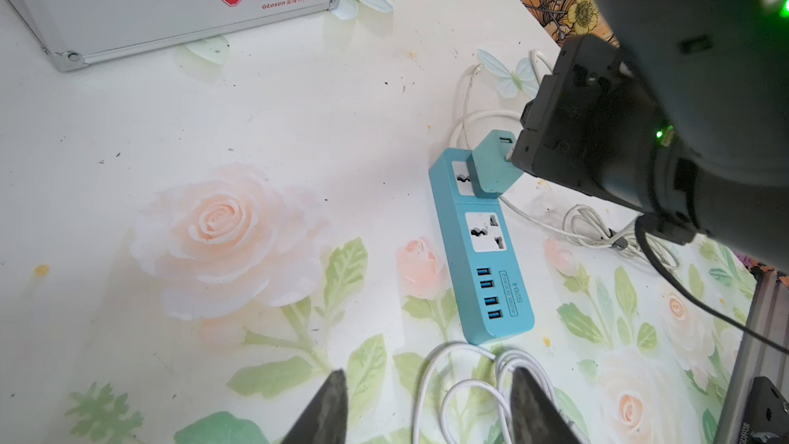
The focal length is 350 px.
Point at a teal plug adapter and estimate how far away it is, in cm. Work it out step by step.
Location: (493, 164)
Edge pixels: (487, 134), (500, 194)
Size in the image = sqrt((500 - 487)^2 + (194 - 134)^2) = 61 px
Real size: about 5.0 cm
Distance from the camera = focal length * real size / size in the image = 350 * 5.0 / 61 = 28.7 cm
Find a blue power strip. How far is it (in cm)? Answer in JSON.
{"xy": [452, 227], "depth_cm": 30.3}
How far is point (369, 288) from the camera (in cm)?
26.5
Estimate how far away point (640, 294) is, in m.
0.390
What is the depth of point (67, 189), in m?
0.215
